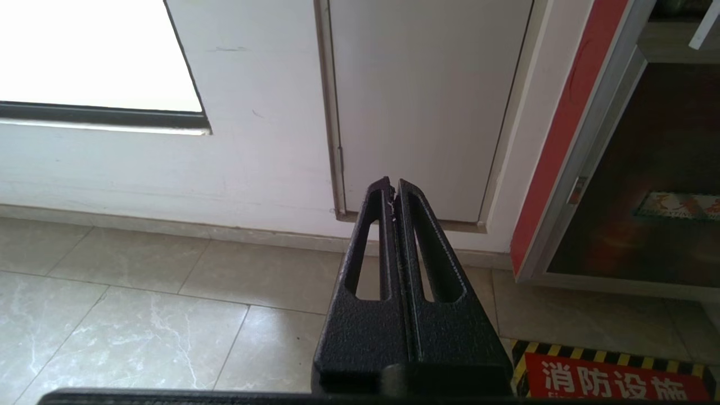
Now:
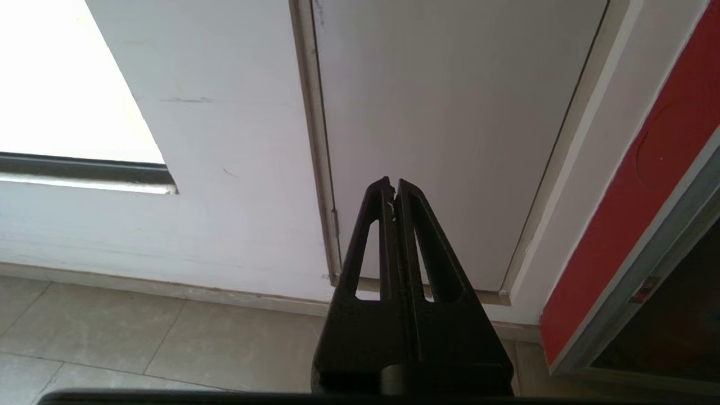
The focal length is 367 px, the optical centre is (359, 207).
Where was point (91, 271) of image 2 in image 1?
[129, 215]
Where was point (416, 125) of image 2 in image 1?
[405, 70]
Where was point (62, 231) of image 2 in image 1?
[108, 175]
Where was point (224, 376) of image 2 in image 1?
[245, 295]
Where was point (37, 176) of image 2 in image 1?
[94, 123]
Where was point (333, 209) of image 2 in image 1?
[339, 146]
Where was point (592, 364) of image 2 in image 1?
[546, 270]
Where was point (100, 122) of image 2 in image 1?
[151, 75]
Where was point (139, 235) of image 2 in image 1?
[175, 176]
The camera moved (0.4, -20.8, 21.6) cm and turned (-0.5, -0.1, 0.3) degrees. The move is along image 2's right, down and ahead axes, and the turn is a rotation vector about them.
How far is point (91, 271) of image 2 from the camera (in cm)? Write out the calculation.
Match in image 1: (129, 215)
Lens distortion: small
Corrected for the turn = (129, 215) rotated by (0.5, 0.1, -0.3) degrees = (130, 213)
Disparity in y = 213 - 271 = -58 px
Pixels from centre = 213 - 207 = 6 px
Depth = (focal length * move down - pixels from centre * move ahead) / disparity = (367 * (-20.8) - 6 * 21.6) / (-58) = (-7633.6 - 129.6) / (-58) = -7763.2 / (-58) = 133.8 cm
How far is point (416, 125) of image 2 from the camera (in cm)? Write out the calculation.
Match in image 1: (405, 70)
Lens distortion: small
Corrected for the turn = (405, 70) rotated by (0.5, 0.1, -0.3) degrees = (405, 66)
Disparity in y = 66 - 125 = -59 px
Pixels from centre = 66 - 207 = -141 px
Depth = (focal length * move down - pixels from centre * move ahead) / disparity = (367 * (-20.8) - (-141) * 21.6) / (-59) = (-7633.6 - (-3045.6)) / (-59) = -4588 / (-59) = 77.8 cm
